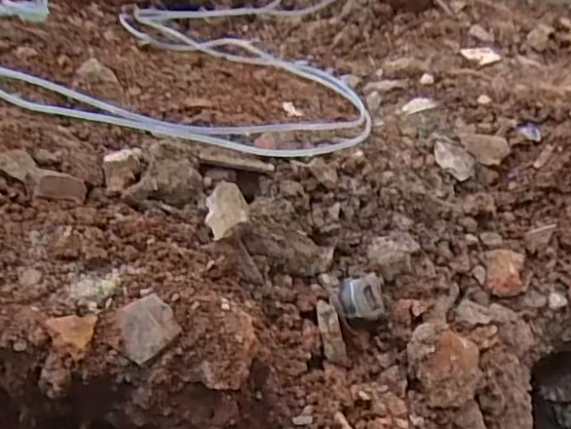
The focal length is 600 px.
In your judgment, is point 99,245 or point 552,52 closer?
point 99,245

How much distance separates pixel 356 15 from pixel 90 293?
115.4cm

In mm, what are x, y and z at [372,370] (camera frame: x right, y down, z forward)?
(110, 198, 758)

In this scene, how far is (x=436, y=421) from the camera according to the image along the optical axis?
74.9 cm

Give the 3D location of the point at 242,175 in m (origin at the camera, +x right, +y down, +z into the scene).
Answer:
(-0.059, -0.052, 0.828)

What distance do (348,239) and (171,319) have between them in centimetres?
33.0

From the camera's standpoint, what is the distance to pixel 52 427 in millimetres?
614

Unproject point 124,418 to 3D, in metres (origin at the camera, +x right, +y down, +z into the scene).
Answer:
(-0.161, 0.204, 0.596)

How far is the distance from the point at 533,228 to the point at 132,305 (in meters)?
0.673

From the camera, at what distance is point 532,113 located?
1.057 metres

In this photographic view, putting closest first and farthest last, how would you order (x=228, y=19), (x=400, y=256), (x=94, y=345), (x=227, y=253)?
1. (x=94, y=345)
2. (x=227, y=253)
3. (x=400, y=256)
4. (x=228, y=19)

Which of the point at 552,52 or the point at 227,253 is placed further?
the point at 552,52

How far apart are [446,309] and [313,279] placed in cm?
20.3

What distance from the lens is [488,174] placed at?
99.9 cm

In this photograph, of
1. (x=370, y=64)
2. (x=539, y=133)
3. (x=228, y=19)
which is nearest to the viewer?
(x=539, y=133)

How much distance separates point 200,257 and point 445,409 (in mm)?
360

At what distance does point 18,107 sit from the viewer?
2.776 ft

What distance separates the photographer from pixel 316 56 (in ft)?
4.550

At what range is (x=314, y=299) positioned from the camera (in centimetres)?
78.4

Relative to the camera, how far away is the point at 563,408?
1043 mm

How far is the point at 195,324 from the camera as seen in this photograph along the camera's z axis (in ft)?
1.962

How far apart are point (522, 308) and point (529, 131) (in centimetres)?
30.8

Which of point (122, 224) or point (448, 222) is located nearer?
point (122, 224)
